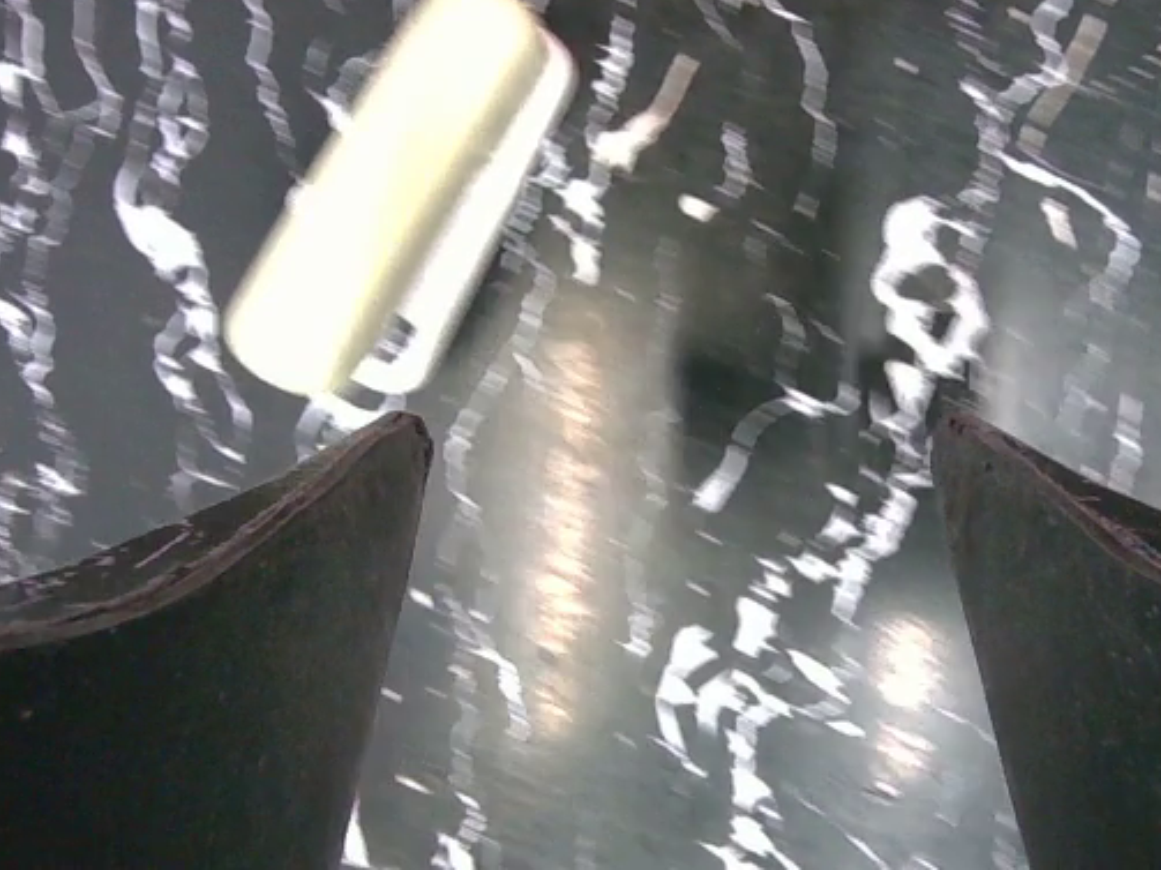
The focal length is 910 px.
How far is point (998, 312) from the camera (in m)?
0.227
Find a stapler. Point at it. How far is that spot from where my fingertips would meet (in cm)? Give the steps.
Where the fingertips would meet: at (681, 444), depth ≈ 14.9 cm
Stapler: at (388, 234), depth ≈ 20.0 cm
Forward = object depth - fingertip depth = 20.0 - 14.9 = 5.1 cm
Right of the fingertips ≈ -6.5 cm
Down from the fingertips ≈ -4.0 cm
Total distance = sqrt(forward^2 + right^2 + down^2) = sqrt(5.1^2 + (-6.5)^2 + (-4.0)^2) = 9.2 cm
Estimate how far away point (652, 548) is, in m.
0.243
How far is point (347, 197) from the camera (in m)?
0.199
